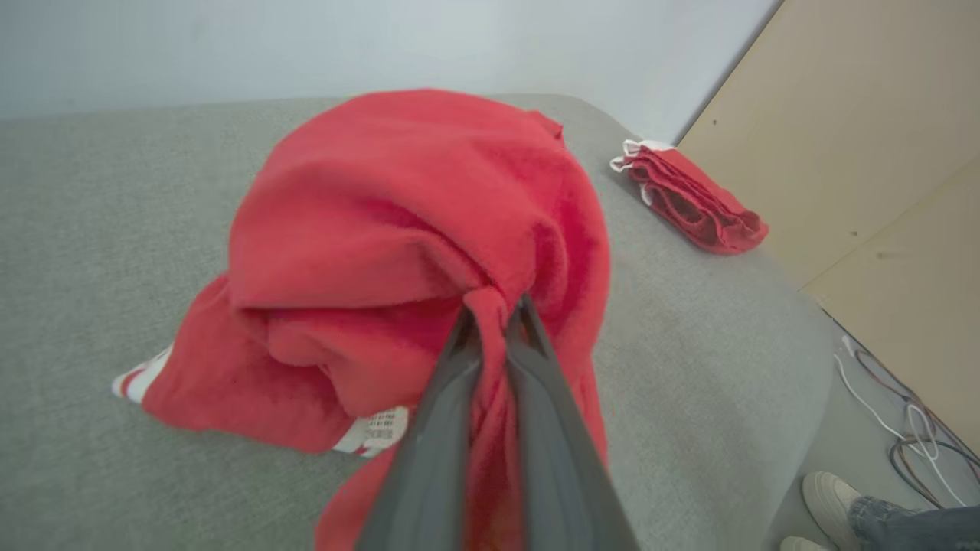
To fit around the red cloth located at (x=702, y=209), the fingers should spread 5.3 cm.
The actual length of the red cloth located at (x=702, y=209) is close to 14.2 cm.
